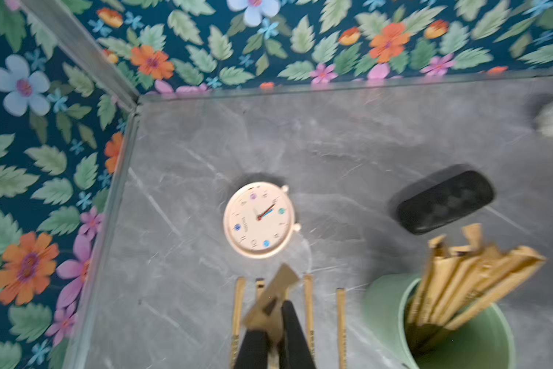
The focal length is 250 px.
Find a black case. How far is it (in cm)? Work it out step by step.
Location: (444, 202)
Edges: (400, 225), (488, 181)
Size in the image = √((488 − 400)² + (225 − 181)²) = 98 px
Real size ≈ 16.5 cm
Distance = focal length × real size / size in the image = 250 × 16.5 / 98 = 42.1 cm
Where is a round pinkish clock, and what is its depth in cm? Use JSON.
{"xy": [260, 219], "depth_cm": 43.3}
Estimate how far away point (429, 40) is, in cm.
48.2
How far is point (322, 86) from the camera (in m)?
0.565
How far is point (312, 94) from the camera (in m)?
0.559
